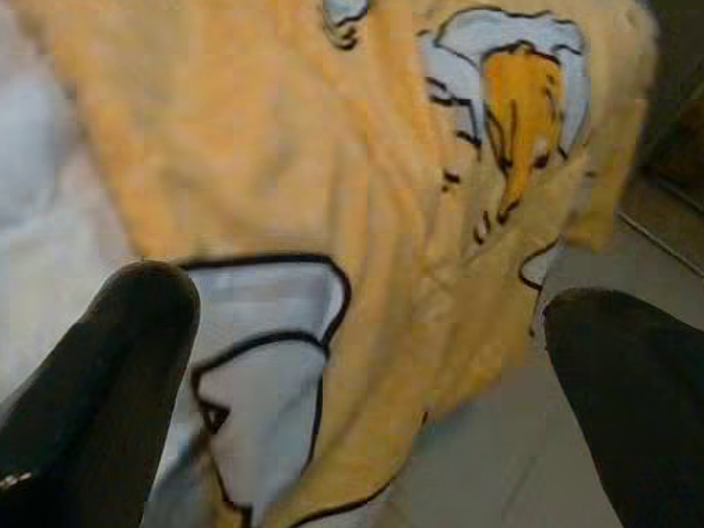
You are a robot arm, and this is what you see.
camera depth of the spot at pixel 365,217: 33 cm
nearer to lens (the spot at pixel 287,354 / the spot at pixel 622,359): the spot at pixel 622,359
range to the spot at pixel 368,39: 41 cm
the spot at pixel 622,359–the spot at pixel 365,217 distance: 25 cm
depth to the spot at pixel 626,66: 72 cm
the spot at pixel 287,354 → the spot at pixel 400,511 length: 64 cm
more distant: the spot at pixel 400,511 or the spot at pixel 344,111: the spot at pixel 400,511
